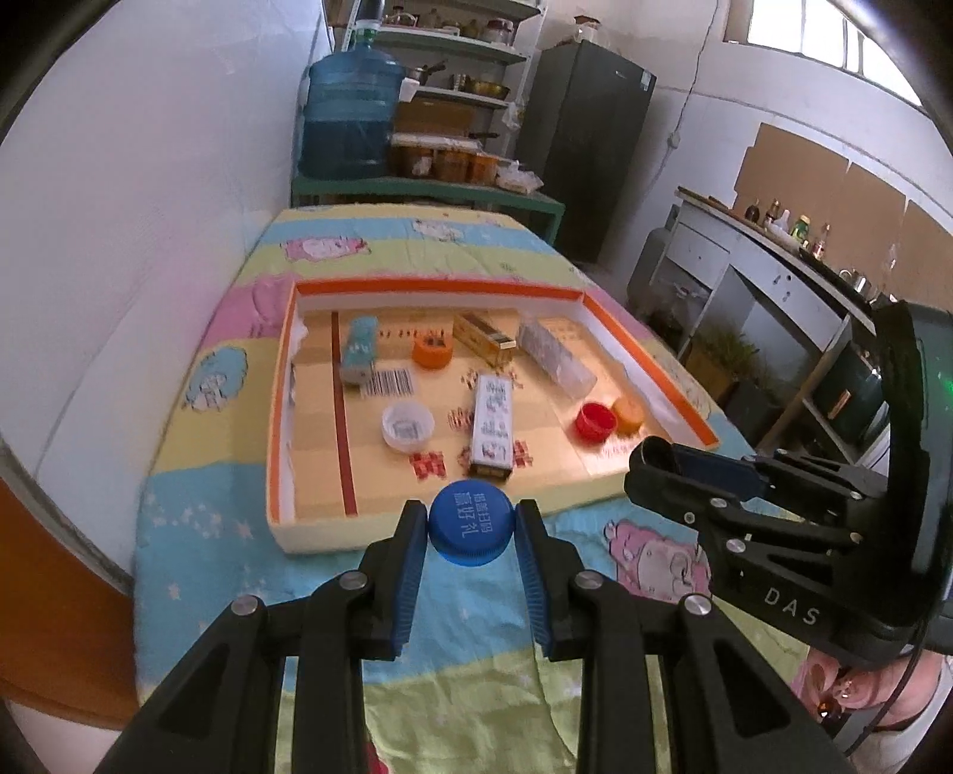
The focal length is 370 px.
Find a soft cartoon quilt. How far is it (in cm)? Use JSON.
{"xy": [468, 699], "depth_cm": 12.3}
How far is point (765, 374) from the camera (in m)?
1.100
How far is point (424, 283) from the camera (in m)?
0.318
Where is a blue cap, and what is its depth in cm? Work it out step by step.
Pixel: (471, 517)
Edges: (469, 566), (473, 479)
Span in the image = √((473 − 469)² + (566 − 479)²) = 87 px
True span ≈ 3.0 cm
Distance from the camera = focal length × true span ÷ span in the image = 370 × 3.0 ÷ 87 = 12.8 cm
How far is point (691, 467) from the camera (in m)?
0.160
